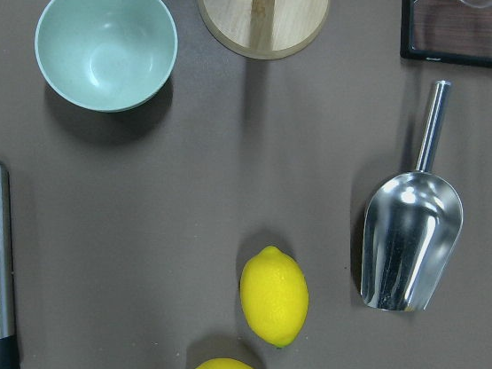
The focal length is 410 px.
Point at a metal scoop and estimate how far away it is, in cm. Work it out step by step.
Position in the image: (414, 213)
Endpoints: (385, 183), (462, 217)
Span in the image = √((462 - 385)² + (217 - 183)²) = 84 px
Real span ≈ 8.4 cm
Distance from the camera = focal length · real span / span in the image = 410 · 8.4 / 84 = 41.0 cm
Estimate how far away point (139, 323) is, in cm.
41.7
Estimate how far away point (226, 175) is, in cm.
44.0
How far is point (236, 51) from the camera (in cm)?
45.4
